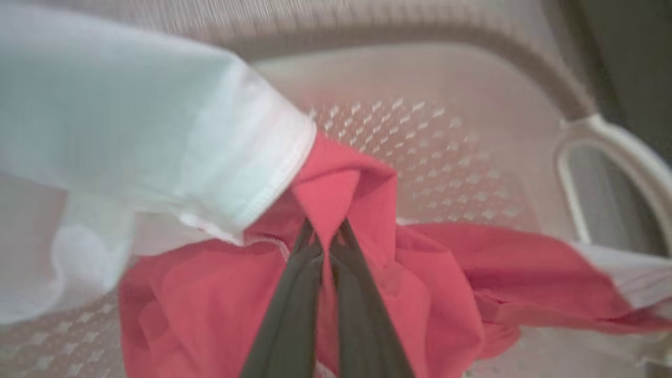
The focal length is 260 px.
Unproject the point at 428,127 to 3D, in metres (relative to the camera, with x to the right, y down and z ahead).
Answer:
(0.114, -0.063, 0.308)

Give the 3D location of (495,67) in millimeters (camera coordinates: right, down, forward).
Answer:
(229, -160, 355)

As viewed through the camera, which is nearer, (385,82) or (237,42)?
(237,42)

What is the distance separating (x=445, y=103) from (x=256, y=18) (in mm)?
244

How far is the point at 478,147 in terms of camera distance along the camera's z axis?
32.2 cm

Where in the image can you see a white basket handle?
[607, 149]

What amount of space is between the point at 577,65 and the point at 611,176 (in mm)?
148

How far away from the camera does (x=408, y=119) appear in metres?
0.303

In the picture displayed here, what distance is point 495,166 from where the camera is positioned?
1.058 ft

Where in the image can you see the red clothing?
(346, 183)

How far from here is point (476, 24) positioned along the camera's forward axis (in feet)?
1.186

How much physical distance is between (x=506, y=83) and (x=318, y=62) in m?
0.270

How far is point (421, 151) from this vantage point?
298 millimetres

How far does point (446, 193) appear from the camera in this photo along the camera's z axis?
0.972ft

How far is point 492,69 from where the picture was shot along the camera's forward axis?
1.159 feet

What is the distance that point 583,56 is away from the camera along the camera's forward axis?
298mm

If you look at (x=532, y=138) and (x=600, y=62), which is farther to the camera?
(x=532, y=138)

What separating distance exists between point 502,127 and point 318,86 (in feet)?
0.823

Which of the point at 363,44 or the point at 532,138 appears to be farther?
the point at 532,138
